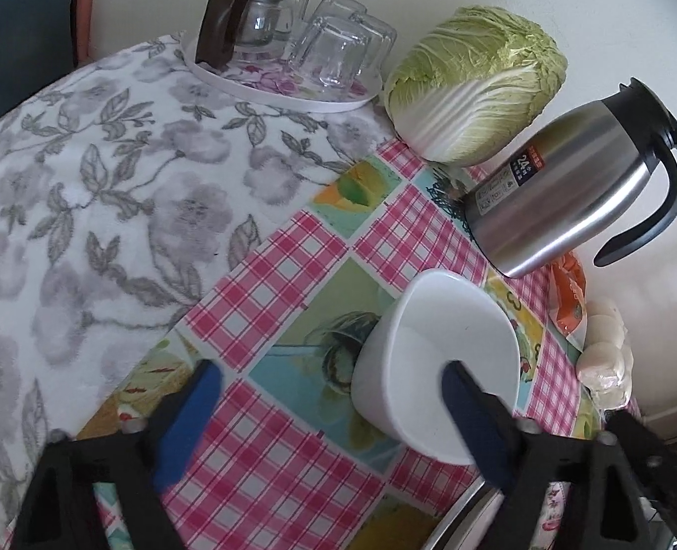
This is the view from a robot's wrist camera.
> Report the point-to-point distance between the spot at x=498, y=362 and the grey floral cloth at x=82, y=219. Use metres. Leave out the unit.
0.306
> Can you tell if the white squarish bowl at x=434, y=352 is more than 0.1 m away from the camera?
yes
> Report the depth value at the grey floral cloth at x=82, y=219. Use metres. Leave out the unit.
0.153
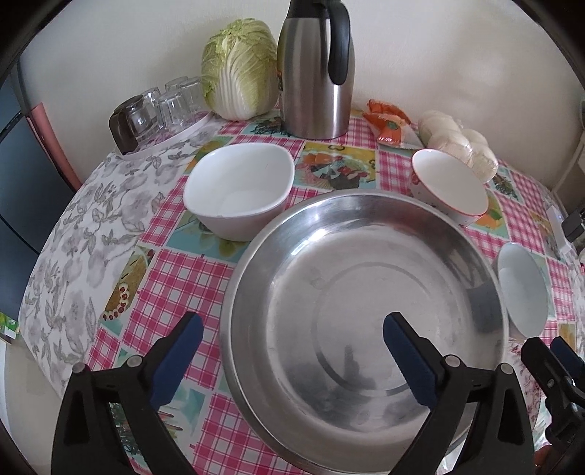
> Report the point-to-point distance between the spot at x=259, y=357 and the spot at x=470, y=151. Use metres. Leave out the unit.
0.402
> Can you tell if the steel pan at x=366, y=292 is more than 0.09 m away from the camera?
yes
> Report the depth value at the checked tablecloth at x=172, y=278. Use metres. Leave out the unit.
0.219
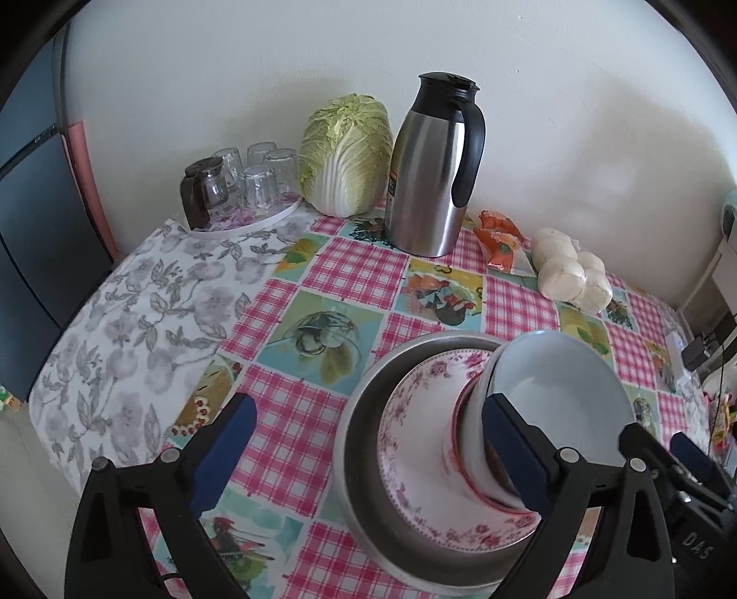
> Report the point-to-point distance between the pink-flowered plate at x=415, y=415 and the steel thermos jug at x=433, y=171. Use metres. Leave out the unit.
0.295
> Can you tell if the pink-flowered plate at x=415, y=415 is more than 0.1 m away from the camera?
yes
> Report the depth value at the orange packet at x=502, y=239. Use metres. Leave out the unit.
0.399
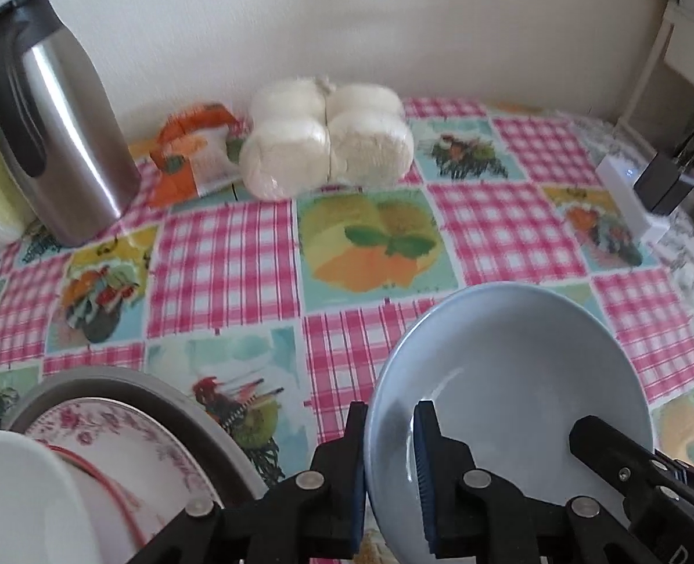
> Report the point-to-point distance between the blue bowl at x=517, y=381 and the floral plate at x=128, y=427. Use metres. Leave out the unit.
0.201
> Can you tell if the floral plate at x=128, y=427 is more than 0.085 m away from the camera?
yes
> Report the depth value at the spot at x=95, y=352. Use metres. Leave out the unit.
0.231
